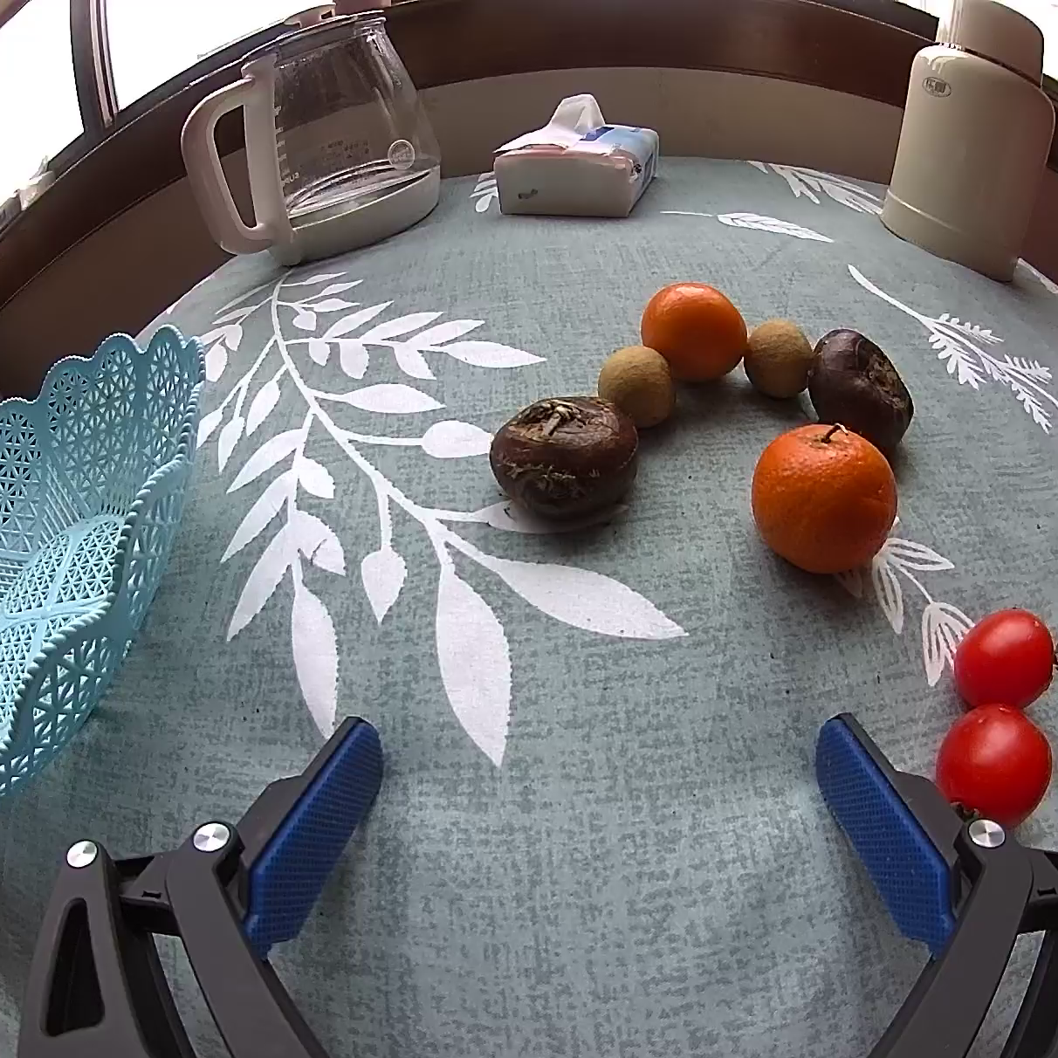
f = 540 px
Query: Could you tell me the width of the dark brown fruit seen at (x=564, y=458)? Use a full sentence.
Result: In reality, the dark brown fruit seen at (x=564, y=458) is 3.9cm wide.
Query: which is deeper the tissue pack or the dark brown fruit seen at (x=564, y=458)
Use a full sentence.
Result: Checking the tissue pack against the dark brown fruit seen at (x=564, y=458), the farther from the camera turns out to be the tissue pack.
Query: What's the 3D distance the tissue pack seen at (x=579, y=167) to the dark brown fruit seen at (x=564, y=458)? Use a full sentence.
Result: The segment joining the tissue pack seen at (x=579, y=167) and the dark brown fruit seen at (x=564, y=458) has a length of 26.7cm.
